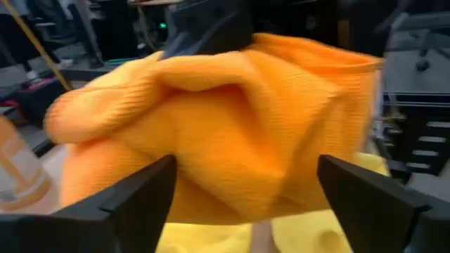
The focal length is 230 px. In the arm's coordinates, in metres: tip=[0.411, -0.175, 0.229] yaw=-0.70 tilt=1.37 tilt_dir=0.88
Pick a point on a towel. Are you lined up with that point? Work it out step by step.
Towel: at (232, 126)
Where the gripper would land if lowered vertically: (248, 168)
Offset right in the picture ~ -0.006 m
Offset up in the picture ~ 0.009 m
Picture right, in the arm's axes = (cos(yaw), sin(yaw)) = (cos(-0.70), sin(-0.70)) = (0.765, -0.644)
Picture up, in the arm's axes = (-sin(yaw), cos(yaw)) = (0.644, 0.765)
Move = offset right * picture right + offset up * picture up = -0.006 * (0.765, -0.644) + 0.009 * (0.644, 0.765) = (0.001, 0.011) m
New position = tip + move = (0.411, -0.175) + (0.001, 0.011) = (0.412, -0.164) m
Length of the move = sqrt(0.001**2 + 0.011**2) = 0.011 m
Lined up (within 0.02 m)? 0.011 < 0.02, so yes
